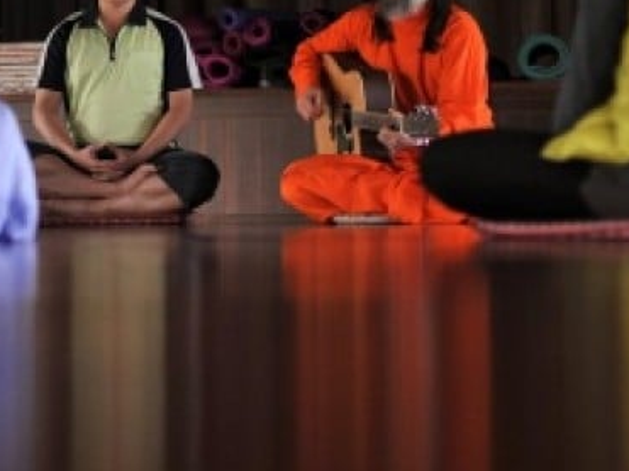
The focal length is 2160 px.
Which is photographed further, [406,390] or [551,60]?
[551,60]

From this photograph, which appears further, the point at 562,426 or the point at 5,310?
the point at 5,310

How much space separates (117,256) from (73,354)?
1.54 meters

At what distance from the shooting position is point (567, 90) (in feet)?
10.6

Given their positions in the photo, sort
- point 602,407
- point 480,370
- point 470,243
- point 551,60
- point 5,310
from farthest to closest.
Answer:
point 551,60, point 470,243, point 5,310, point 480,370, point 602,407

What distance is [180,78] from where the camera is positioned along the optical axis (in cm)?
514

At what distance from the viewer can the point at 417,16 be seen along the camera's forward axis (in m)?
4.91

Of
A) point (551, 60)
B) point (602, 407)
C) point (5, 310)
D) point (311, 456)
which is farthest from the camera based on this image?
point (551, 60)

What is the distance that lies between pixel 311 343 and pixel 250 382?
0.21 m

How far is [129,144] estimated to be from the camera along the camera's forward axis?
518 centimetres

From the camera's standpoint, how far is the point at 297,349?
0.95 metres

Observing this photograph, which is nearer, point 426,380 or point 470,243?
point 426,380

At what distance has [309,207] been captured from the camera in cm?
489

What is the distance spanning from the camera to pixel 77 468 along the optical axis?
20.6 inches

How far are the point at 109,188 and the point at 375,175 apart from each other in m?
0.59

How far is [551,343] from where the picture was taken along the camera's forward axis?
39.3 inches

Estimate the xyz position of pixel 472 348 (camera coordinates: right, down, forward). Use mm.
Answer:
(70, 50, 970)

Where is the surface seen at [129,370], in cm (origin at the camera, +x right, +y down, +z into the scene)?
(-7, 5, 84)

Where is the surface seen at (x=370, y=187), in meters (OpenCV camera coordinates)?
(0.12, -0.11, 4.77)

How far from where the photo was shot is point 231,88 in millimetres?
6754

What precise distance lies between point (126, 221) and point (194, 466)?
13.9ft

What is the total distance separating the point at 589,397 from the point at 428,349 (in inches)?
9.6

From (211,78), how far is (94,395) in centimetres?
609
